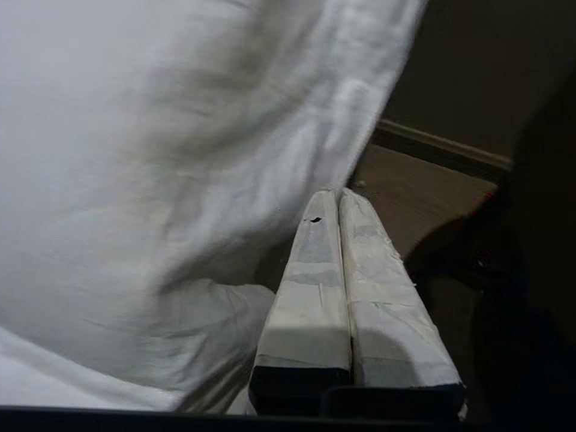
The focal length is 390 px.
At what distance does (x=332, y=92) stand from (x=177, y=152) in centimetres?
10.6

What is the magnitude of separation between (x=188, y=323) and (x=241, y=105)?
0.096 m

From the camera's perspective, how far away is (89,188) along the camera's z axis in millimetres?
137

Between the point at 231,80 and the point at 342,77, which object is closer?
the point at 231,80

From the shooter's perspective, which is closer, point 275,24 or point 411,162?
point 275,24

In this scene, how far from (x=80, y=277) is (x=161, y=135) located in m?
0.059

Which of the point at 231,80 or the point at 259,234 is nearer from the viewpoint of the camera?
the point at 231,80

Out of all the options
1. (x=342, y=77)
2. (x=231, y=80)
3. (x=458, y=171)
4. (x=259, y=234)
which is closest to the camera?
(x=231, y=80)

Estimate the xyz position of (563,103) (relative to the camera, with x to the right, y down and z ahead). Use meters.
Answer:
(0.208, -0.085, 0.288)

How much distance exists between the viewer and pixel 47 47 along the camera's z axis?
0.442ft

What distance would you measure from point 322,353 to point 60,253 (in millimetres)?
108

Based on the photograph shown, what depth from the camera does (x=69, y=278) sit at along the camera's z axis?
0.141m

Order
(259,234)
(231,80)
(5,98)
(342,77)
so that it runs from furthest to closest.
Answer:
1. (342,77)
2. (259,234)
3. (231,80)
4. (5,98)

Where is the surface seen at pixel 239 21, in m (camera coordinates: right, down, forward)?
(-0.019, -0.079, 0.159)

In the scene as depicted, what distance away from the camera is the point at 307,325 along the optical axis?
79 mm

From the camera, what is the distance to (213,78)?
0.157 m

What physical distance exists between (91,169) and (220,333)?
9.3 cm

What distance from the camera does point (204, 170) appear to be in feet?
0.533

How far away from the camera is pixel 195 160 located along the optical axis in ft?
0.519

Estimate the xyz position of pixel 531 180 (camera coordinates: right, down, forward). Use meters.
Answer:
(0.197, -0.029, 0.309)

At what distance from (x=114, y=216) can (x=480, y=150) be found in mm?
921

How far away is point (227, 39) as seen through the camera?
0.158m

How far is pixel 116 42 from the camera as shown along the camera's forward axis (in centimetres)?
13.9
